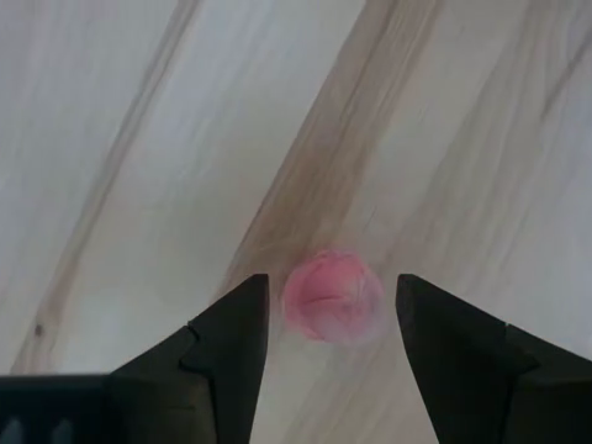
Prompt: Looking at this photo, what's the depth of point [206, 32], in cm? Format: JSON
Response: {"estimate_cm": 11.5}

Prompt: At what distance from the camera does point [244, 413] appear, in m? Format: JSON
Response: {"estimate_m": 0.080}

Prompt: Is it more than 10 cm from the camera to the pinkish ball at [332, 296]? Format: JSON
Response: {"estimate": true}

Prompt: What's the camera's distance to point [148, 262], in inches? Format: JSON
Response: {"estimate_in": 5.0}

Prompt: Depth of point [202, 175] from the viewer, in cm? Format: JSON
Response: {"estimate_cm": 12.3}

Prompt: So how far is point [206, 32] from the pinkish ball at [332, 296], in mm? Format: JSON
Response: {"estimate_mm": 87}

